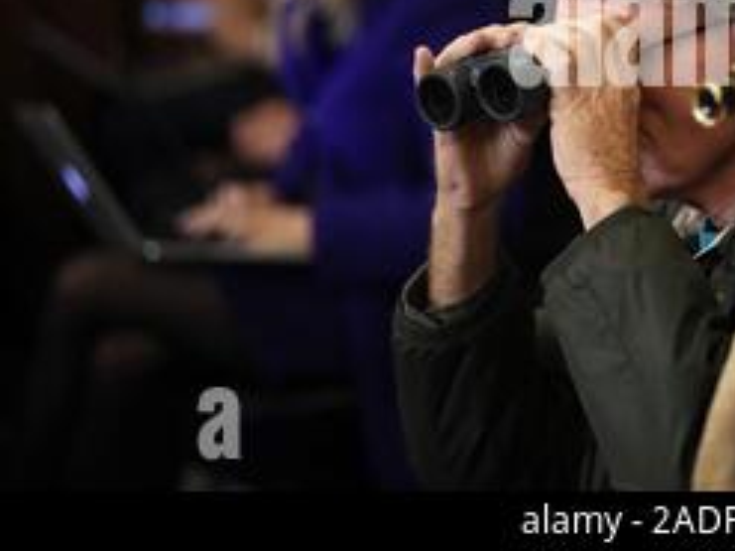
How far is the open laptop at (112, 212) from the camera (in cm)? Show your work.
Endpoints: (20, 104), (293, 263)
True size ≈ 42.0 cm
Size in pixels = √((293 − 20)² + (263 − 104)²) = 316 px
Focal length ≈ 4770 px
Depth = focal length × true size / size in pixels = 4770 × 42.0 / 316 = 634.0 cm
